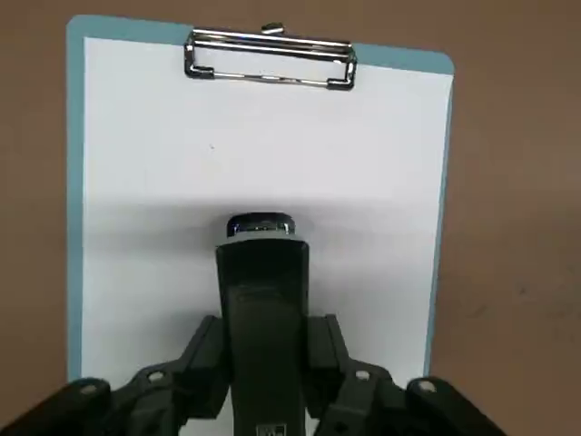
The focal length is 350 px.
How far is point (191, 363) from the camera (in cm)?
10.9
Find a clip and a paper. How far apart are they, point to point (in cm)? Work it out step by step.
Clip: pixel (270, 56), depth ~ 19.7 cm
Paper: pixel (145, 183), depth ~ 19.6 cm
Offset in the image plane ~ 10.0 cm
Depth offset = 19.7 - 19.6 = 0.1 cm
Straight-line distance = sqrt(offset in the image plane**2 + depth offset**2) = sqrt(10.0**2 + 0.1**2) = 10.0 cm
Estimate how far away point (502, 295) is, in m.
0.233
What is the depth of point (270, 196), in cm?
20.5
